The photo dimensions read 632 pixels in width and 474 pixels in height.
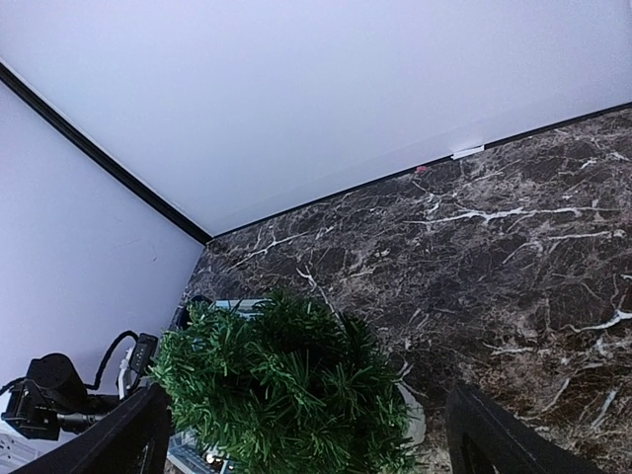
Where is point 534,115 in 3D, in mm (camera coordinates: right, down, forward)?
(379, -204, 450)

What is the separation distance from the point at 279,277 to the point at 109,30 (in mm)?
627

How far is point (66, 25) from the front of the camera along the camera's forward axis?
0.506m

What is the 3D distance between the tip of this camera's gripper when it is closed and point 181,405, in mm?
102

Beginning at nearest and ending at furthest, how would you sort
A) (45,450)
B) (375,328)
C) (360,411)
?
1. (360,411)
2. (375,328)
3. (45,450)

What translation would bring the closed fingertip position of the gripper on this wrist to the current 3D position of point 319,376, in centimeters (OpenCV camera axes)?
(0.7, 3.4, 10.4)

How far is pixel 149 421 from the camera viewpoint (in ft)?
0.270

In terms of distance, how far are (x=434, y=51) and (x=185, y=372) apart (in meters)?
0.511

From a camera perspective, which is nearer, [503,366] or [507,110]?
[503,366]

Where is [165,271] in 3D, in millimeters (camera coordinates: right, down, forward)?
(-430, 101, 965)

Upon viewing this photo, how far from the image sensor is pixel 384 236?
0.548m

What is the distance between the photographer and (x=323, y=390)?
0.627 feet

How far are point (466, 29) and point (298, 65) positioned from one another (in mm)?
278

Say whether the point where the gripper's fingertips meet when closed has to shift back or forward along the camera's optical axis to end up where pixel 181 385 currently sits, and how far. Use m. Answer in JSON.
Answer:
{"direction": "forward", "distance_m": 0.076}

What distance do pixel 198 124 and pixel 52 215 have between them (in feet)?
1.589

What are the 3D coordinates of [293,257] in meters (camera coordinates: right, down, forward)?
(-0.027, 0.039, 0.684)

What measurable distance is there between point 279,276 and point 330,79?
385 mm

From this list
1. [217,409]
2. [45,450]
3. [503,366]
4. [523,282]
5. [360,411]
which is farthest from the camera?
[45,450]

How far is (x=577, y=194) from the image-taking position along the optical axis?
1.131 ft

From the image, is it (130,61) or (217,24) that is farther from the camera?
(130,61)

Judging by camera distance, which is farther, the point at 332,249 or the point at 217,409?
the point at 332,249

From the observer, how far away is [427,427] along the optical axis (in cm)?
32.2

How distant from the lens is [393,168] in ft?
2.125

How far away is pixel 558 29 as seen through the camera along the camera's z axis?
12.75 inches

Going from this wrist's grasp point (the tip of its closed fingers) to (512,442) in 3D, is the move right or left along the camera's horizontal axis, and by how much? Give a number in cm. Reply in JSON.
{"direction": "right", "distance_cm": 4.8}

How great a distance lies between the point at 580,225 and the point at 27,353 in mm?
1105

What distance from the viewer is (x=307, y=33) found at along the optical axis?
0.464 m
